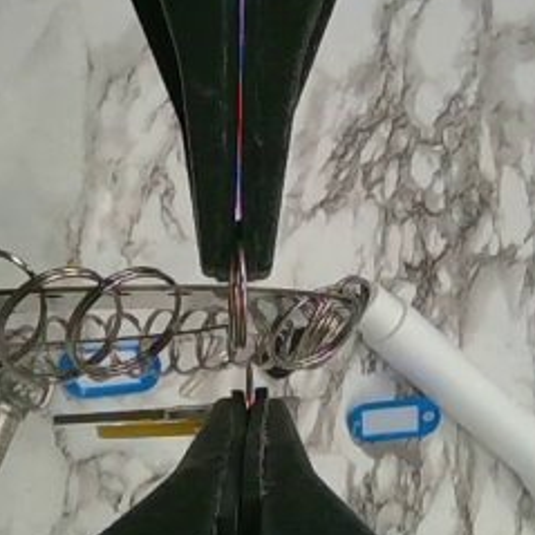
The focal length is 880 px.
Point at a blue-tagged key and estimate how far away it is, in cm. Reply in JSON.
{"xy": [404, 419], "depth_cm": 46.5}
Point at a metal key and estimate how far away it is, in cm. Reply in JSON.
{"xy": [16, 399], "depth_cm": 34.1}
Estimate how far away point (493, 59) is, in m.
0.60
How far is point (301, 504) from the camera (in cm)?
9.8
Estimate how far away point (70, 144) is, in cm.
37.4
